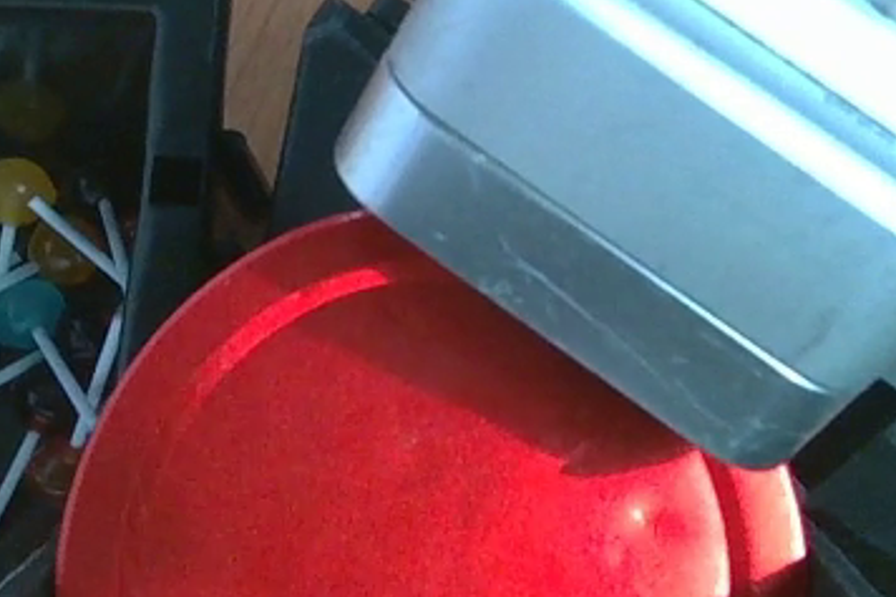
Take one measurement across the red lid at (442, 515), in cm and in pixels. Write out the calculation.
Actual size ≈ 5.8 cm
Endpoints: (66, 515), (796, 515)
Size in the image = 796 - 66 = 730 px
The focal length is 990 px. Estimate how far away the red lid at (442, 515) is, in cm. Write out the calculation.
Distance = focal length × actual size / size in the image = 990 × 5.8 / 730 = 7.9 cm
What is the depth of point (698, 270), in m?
0.07
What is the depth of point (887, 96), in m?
0.06
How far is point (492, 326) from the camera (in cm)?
8.3
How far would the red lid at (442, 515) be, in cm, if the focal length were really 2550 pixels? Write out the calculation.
Distance = focal length × actual size / size in the image = 2550 × 5.8 / 730 = 20.3 cm
